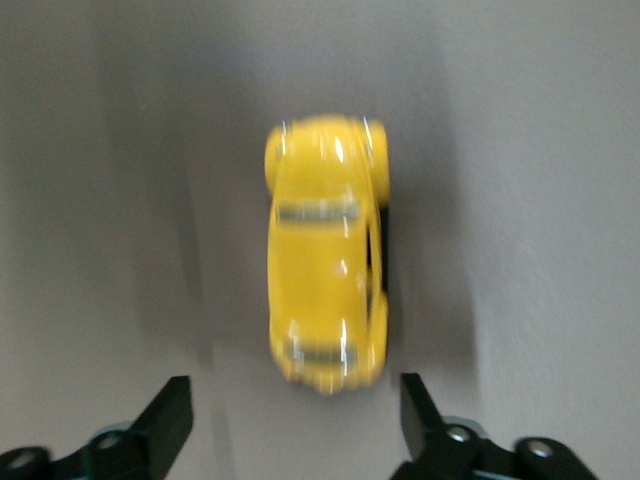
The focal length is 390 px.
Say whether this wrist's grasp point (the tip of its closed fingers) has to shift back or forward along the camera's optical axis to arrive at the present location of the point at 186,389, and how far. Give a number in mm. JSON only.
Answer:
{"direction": "back", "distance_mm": 19}

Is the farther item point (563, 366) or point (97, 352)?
point (97, 352)

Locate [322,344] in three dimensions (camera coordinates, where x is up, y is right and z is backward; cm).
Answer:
(-3.3, 0.0, -12.5)

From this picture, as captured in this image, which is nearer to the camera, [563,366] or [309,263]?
[309,263]

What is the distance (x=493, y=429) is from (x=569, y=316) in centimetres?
5.4

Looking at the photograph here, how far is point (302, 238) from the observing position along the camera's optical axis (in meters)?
0.123

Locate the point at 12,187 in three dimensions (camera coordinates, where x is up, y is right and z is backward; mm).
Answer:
(26, -150, -186)

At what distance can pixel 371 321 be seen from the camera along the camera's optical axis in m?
0.131

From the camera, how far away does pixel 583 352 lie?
145mm

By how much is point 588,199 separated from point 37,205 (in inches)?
9.38

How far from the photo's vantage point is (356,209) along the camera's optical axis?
121mm

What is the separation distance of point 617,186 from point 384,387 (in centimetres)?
11.6

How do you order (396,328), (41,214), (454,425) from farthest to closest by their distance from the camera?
(41,214)
(396,328)
(454,425)

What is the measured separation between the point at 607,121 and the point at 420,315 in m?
0.098

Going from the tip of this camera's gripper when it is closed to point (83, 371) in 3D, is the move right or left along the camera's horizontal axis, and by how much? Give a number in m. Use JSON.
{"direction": "left", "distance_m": 0.105}

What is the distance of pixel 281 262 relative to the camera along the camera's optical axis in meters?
0.126

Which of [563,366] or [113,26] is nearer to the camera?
[563,366]

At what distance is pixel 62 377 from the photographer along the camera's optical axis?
18.9 cm

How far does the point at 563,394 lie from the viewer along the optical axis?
14.7cm

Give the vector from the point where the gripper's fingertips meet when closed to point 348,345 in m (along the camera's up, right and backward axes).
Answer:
(0.026, 0.019, 0.039)

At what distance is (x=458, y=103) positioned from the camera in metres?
0.146

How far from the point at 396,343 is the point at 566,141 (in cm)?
10.0

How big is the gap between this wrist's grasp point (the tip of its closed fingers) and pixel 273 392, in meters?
0.013

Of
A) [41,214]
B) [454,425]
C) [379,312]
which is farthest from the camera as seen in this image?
[41,214]

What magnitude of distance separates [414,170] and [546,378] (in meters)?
0.095

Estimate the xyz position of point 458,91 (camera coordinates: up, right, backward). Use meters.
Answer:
(0.057, 0.052, -0.146)

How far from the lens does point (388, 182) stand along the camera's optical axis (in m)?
0.134
